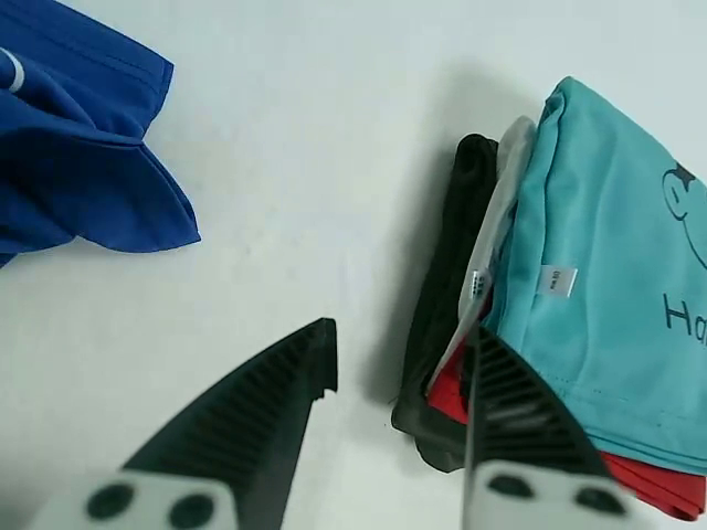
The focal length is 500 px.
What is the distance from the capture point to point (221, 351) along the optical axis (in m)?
0.252

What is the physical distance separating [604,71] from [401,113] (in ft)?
0.477

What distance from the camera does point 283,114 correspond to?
0.270 m

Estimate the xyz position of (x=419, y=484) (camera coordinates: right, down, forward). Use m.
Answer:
(0.030, 0.119, 0.272)

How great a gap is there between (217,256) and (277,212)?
1.53 inches

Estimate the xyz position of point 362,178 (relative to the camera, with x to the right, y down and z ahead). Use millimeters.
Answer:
(-1, -49, 278)

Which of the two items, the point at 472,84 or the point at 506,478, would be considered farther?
the point at 472,84

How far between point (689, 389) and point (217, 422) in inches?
9.71

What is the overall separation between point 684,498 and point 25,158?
13.40 inches

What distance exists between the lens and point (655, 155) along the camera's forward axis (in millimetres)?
267

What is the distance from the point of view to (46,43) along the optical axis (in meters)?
0.239

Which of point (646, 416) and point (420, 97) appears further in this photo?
point (420, 97)

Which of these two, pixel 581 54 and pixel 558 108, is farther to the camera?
pixel 581 54

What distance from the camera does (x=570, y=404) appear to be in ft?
0.734

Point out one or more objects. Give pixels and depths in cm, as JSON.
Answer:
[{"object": "blue shirt", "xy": [76, 155], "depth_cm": 21.2}]

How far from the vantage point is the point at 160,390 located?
0.797ft

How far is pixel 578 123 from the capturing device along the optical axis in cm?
23.7

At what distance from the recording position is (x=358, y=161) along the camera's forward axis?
0.279 metres
